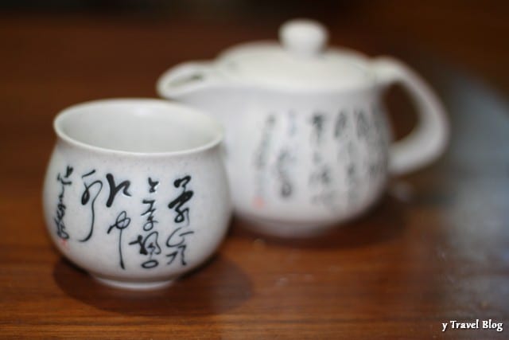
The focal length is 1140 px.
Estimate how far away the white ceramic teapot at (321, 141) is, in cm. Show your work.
Edge pixels: (233, 210), (428, 84)
Physical size ≈ 10.7 cm
Apparent size = √((428 − 233)² + (210 − 84)²) = 232 px
Distance from the camera = focal length × physical size / apparent size = 1140 × 10.7 / 232 = 52.6 cm
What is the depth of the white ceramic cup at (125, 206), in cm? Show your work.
Edge pixels: (138, 98), (138, 289)
Physical size ≈ 7.7 cm
Apparent size = 289 − 98 = 191 px
Distance from the camera = focal length × physical size / apparent size = 1140 × 7.7 / 191 = 46.0 cm
